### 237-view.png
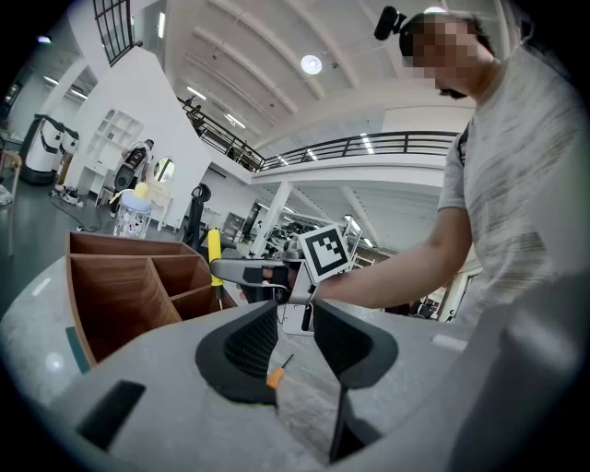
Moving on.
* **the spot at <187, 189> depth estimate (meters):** 2.68
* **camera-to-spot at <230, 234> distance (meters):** 5.22
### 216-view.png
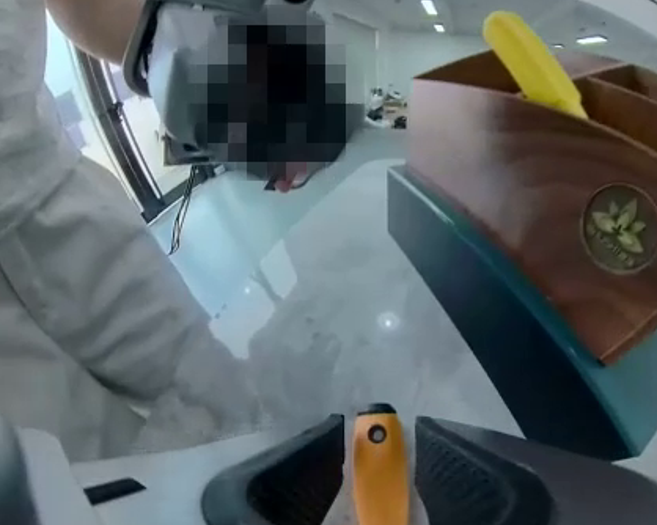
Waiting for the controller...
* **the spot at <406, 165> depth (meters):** 0.19
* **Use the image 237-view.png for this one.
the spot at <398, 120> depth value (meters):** 2.08
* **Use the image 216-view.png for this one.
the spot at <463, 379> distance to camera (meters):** 0.12
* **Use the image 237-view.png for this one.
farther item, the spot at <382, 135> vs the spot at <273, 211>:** spot at <273, 211>
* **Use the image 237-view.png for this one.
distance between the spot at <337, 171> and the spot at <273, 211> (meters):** 1.81
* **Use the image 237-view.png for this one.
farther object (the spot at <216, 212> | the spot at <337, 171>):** spot at <216, 212>
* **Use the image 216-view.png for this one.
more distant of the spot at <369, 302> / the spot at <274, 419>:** spot at <369, 302>
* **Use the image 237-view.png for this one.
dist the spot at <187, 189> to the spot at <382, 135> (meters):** 4.37
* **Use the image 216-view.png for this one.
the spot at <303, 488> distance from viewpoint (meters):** 0.06
